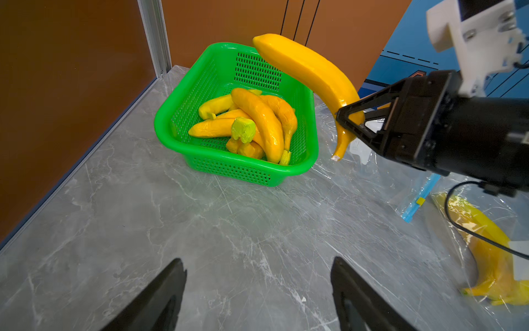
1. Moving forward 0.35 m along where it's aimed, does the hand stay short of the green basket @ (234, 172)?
nope
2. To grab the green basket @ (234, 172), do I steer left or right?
left
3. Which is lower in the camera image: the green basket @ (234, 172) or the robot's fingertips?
the robot's fingertips
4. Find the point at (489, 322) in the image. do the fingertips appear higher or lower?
higher
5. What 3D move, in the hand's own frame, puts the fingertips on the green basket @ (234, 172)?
left: 0.043 m, down: 0.072 m, forward: 0.217 m
